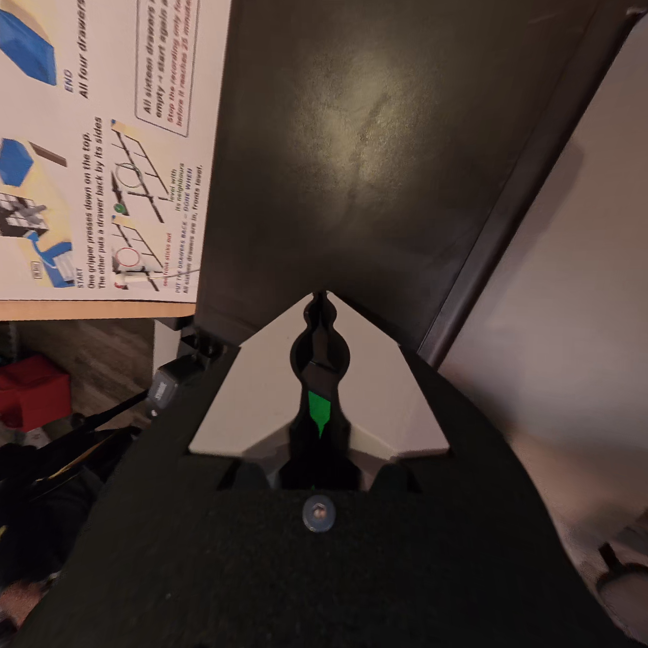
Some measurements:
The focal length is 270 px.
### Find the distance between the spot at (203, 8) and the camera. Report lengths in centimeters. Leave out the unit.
18.5

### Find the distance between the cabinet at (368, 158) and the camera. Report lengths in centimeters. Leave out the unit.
12.6

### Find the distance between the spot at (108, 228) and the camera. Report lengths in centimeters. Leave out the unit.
21.4

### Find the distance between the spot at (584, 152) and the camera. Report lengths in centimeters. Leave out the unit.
25.5

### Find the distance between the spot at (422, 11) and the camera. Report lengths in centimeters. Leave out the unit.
10.5

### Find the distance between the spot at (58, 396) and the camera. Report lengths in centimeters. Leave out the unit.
185.8

